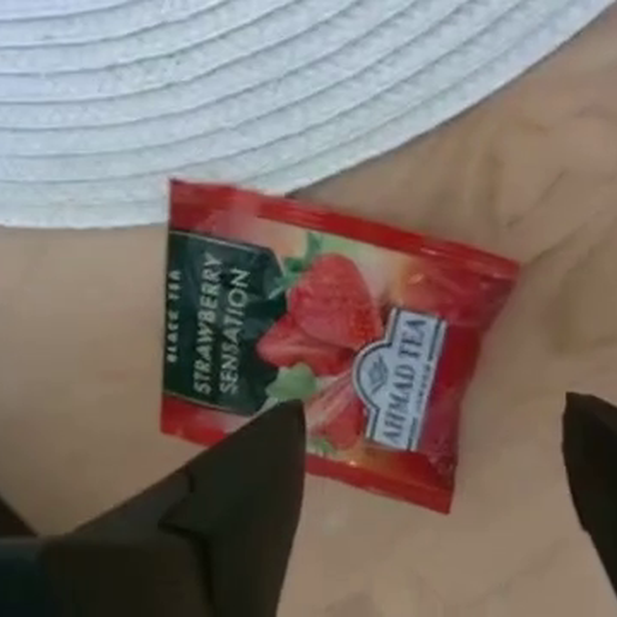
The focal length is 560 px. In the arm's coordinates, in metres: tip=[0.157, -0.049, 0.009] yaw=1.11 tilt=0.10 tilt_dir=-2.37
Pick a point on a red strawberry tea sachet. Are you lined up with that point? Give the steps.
Red strawberry tea sachet: pixel (333, 309)
Spot straight below the gripper: (430, 385)
Offset right in the picture ~ -0.021 m
Offset up in the picture ~ 0.016 m
Picture right, in the arm's axes = (cos(yaw), sin(yaw)) = (cos(1.11), sin(1.11)) = (0.445, 0.896)
Picture up, in the arm's axes = (-sin(yaw), cos(yaw)) = (-0.896, 0.445)
Move = offset right * picture right + offset up * picture up = -0.021 * (0.445, 0.896) + 0.016 * (-0.896, 0.445) = (-0.024, -0.012) m
Goal = tip + move = (0.157, -0.049) + (-0.024, -0.012) = (0.133, -0.061) m
Length of the move = sqrt((-0.024)**2 + (-0.012)**2) = 0.027 m
Lined up (within 0.02 m)? 0.027 >= 0.02, so no
